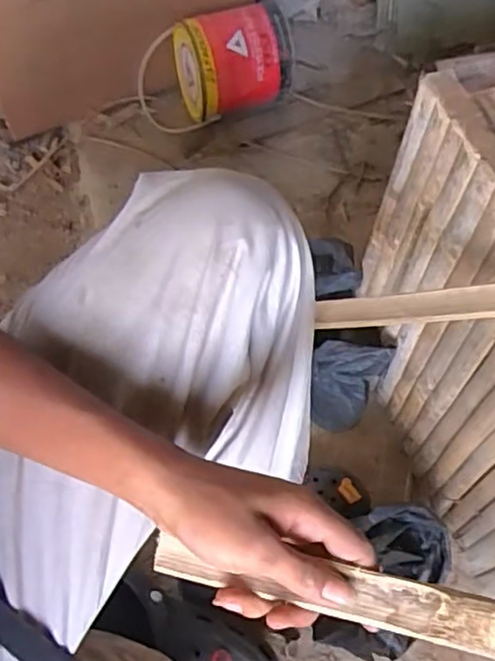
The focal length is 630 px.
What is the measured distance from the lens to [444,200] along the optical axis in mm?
613

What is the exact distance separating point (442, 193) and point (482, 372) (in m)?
0.174

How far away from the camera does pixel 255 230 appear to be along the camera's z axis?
16.30 inches

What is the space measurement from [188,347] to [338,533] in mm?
150

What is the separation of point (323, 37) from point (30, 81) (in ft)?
1.795

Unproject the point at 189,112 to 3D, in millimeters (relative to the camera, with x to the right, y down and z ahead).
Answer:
(-101, -363, 1112)

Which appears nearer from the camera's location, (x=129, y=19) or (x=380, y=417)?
(x=380, y=417)

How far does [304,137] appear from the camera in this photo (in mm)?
1137

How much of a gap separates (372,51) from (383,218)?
2.168ft

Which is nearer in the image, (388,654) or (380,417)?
(388,654)

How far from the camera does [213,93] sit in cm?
105.2

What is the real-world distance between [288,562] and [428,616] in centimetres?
8.0

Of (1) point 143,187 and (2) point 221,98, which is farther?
(2) point 221,98

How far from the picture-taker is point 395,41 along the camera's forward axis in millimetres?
1257

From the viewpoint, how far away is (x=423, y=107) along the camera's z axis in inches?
24.18

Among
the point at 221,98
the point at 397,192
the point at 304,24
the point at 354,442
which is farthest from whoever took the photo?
the point at 304,24

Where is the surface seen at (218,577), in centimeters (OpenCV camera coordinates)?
(-1.7, 14.8, 36.4)

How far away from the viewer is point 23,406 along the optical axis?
1.211 feet

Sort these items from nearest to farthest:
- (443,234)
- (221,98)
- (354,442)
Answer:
(443,234), (354,442), (221,98)

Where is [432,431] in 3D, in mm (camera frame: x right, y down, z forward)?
(217, 121, 750)

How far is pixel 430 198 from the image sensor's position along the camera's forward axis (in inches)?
24.85

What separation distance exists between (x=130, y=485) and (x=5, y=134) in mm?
978

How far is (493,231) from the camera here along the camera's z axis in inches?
21.86
